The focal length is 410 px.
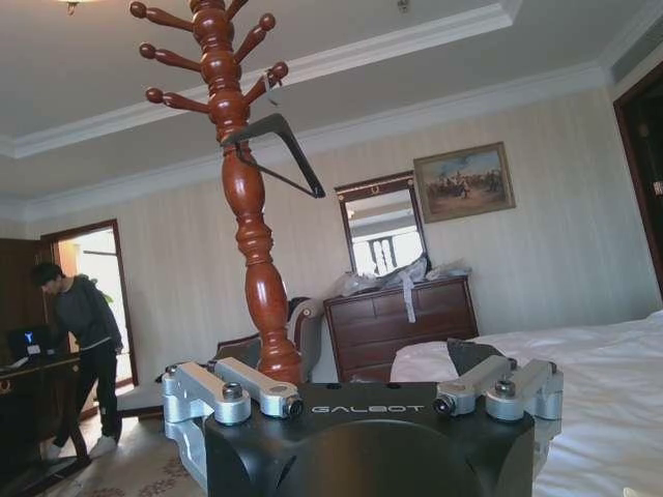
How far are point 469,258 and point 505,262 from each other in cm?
30.6

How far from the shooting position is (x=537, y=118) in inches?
144.25

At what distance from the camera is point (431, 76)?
3288mm

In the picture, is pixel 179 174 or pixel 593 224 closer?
pixel 593 224

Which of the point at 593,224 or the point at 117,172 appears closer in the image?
the point at 593,224

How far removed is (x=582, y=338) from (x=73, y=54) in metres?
3.110

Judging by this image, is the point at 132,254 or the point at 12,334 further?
the point at 132,254

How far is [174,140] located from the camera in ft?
11.862

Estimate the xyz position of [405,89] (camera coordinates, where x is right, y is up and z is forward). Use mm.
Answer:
(606, 1393, 3445)

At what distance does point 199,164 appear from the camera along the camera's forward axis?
419.4cm

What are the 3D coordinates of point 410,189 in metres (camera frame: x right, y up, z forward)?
(0.712, 0.595, 3.788)

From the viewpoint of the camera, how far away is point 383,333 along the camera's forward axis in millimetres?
3302

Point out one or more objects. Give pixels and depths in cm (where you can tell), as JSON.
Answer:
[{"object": "hanger", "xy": [274, 145]}, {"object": "stand", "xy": [255, 259], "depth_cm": 80.5}]

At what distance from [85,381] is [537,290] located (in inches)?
153.25

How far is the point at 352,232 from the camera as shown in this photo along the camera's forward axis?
12.630 ft

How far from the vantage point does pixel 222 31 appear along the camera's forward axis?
85.1cm

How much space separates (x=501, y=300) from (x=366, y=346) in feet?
4.289

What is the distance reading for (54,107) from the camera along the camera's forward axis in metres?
3.007
